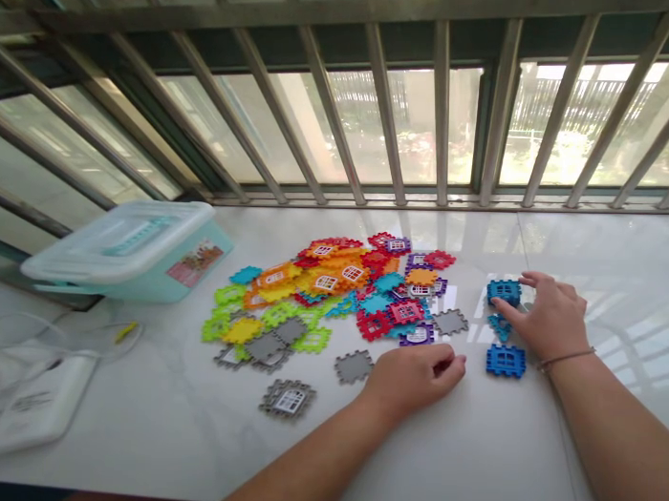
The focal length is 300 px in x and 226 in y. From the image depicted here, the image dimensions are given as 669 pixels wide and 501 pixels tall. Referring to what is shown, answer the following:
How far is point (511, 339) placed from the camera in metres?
0.367

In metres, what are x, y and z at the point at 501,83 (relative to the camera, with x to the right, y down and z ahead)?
(0.256, -0.346, 0.434)

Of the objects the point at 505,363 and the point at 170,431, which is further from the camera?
the point at 170,431

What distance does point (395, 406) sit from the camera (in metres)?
0.306

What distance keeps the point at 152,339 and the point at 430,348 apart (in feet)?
1.512

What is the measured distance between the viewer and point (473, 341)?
39.2 centimetres

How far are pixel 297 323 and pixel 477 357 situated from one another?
290mm

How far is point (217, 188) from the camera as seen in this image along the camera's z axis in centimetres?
89.6

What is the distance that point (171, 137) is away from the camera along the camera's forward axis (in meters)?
0.813

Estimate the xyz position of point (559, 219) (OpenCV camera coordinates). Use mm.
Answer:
(536, -106, 607)

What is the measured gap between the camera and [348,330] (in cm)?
47.4

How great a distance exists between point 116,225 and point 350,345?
512 millimetres

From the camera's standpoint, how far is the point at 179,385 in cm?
49.2

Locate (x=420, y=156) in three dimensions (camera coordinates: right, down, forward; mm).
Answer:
(1178, -1703, 4056)

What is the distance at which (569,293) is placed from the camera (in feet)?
1.104

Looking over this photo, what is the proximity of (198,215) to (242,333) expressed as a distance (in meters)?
0.292

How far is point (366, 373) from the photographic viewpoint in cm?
40.7

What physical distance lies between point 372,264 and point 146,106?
62.6 cm

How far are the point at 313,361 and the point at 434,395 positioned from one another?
198mm
